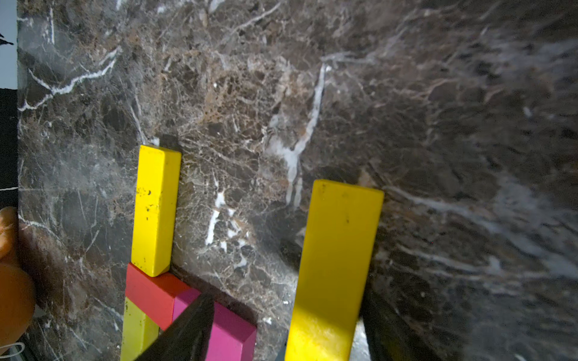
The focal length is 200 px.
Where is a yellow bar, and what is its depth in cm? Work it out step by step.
Pixel: (346, 207)
Endpoints: (299, 269), (365, 281)
Size in pixels = √((365 - 299)² + (281 - 269)²) = 67 px
Actual size ≈ 2.9 cm
Depth = focal length × actual size / size in pixels = 200 × 2.9 / 67 = 8.7 cm
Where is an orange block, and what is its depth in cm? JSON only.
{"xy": [153, 292], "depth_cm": 15.2}
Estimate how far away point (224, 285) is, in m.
0.140
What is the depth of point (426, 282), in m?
0.088
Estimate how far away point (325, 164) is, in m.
0.105
